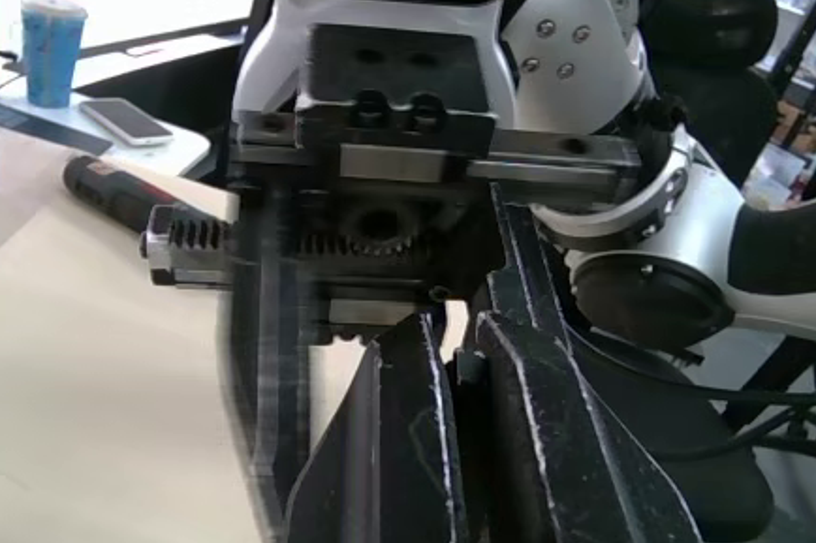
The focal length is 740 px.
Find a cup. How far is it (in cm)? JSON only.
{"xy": [42, 42], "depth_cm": 98.4}
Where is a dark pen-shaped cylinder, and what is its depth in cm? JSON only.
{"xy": [115, 186], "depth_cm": 56.5}
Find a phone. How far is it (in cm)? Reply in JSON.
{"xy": [130, 123], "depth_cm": 101.7}
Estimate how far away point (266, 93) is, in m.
0.15
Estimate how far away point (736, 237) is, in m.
0.32
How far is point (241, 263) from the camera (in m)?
0.13
